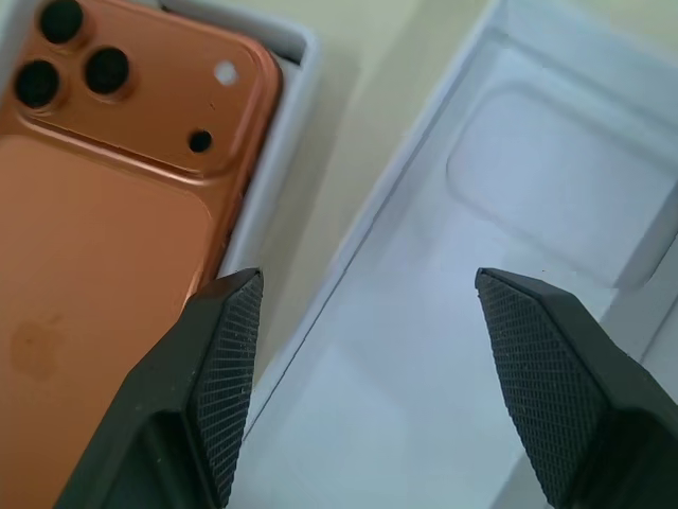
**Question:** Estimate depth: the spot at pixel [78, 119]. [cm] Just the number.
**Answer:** 13.2

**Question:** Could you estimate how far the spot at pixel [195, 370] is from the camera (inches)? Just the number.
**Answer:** 2.4

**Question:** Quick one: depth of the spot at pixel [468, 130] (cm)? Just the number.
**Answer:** 16.5

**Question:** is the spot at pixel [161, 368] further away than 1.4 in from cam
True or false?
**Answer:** True

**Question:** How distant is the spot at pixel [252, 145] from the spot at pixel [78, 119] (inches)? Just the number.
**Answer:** 2.2

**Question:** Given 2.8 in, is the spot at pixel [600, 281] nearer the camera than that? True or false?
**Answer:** False

